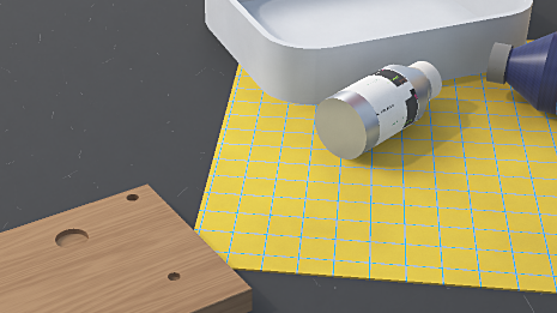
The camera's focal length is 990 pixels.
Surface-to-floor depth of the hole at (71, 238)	0.4 cm
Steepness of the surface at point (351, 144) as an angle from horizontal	90°
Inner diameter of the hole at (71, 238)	2.0 cm
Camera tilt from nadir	58°
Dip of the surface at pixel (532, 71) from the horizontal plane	71°
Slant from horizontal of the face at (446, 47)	90°
